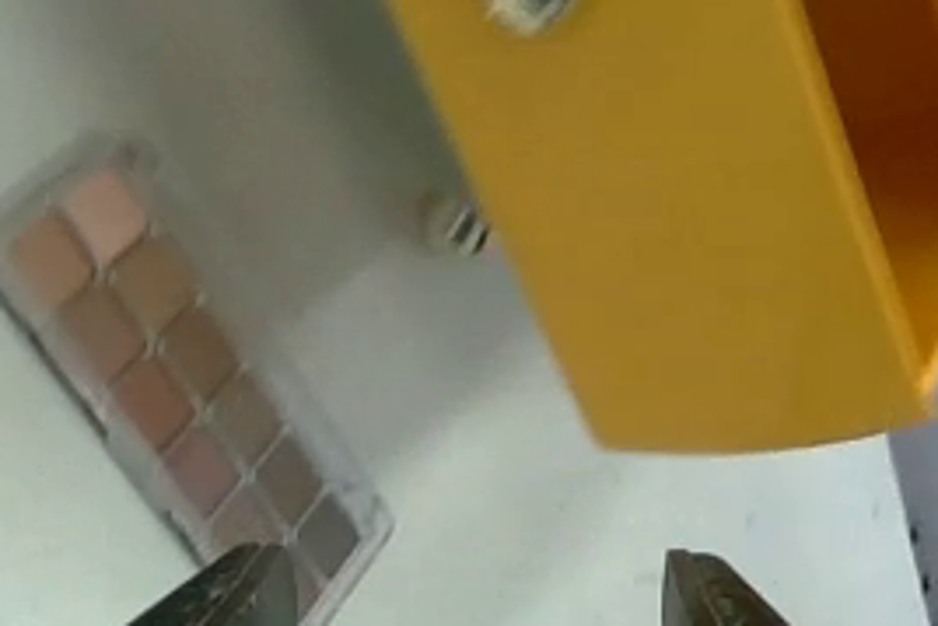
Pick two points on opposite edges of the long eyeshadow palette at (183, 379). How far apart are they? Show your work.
True size ≈ 13.3 cm
Endpoints: (43, 183), (342, 601)
Apparent size = √((342 - 43)² + (601 - 183)²) = 514 px
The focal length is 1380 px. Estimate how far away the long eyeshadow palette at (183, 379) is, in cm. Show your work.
Distance from the camera = focal length × true size / apparent size = 1380 × 13.3 / 514 = 35.7 cm
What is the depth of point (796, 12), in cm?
23.8
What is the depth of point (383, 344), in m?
0.403
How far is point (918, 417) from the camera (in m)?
0.272
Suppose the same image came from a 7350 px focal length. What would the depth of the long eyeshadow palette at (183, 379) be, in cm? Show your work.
Distance from the camera = focal length × true size / apparent size = 7350 × 13.3 / 514 = 190.2 cm
